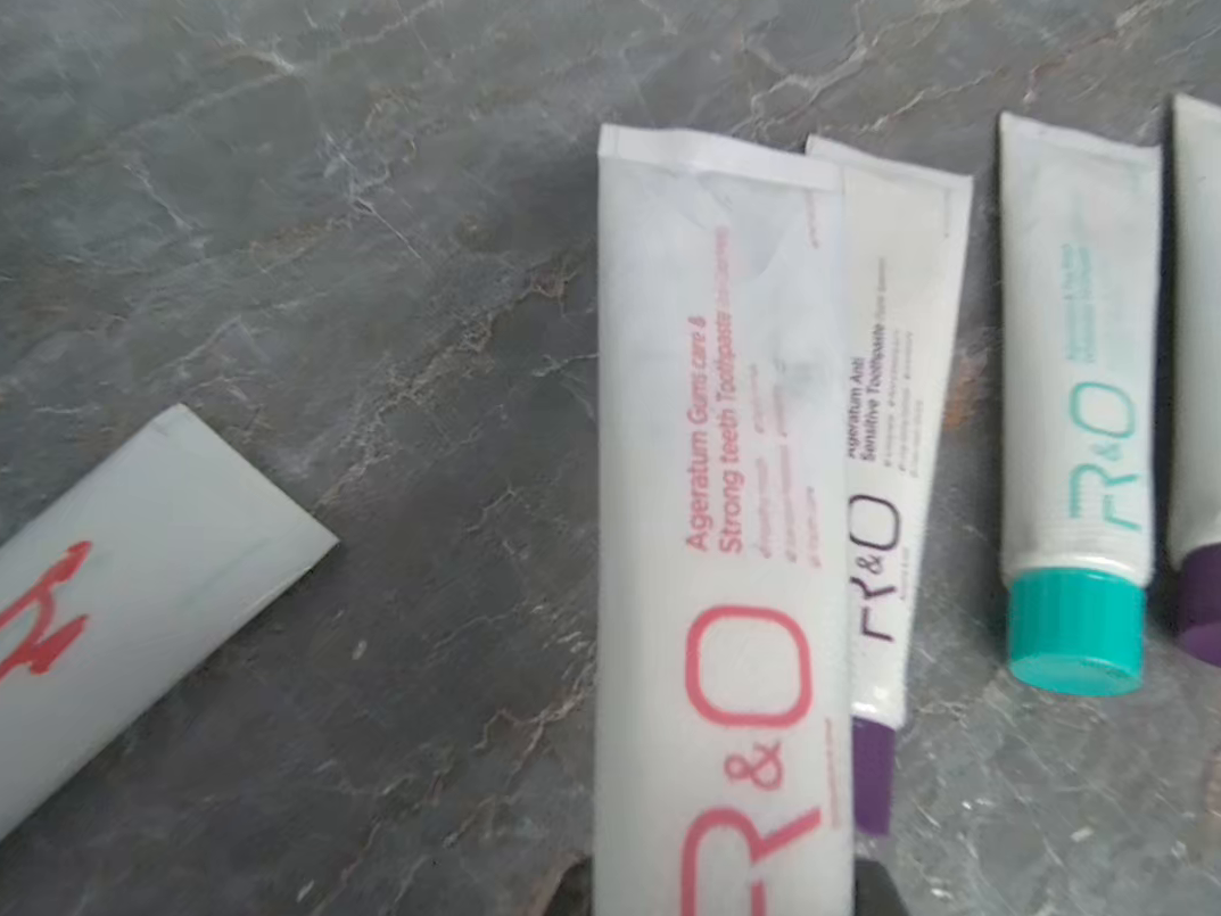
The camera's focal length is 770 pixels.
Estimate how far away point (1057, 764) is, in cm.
17.6
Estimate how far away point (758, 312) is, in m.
0.107
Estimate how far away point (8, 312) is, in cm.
17.1
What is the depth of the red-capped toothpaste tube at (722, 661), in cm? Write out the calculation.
True size ≈ 2.9 cm
Edges: (597, 661), (848, 661)
Apparent size = 848 - 597 = 251 px
Depth = focal length × true size / apparent size = 770 × 2.9 / 251 = 8.9 cm
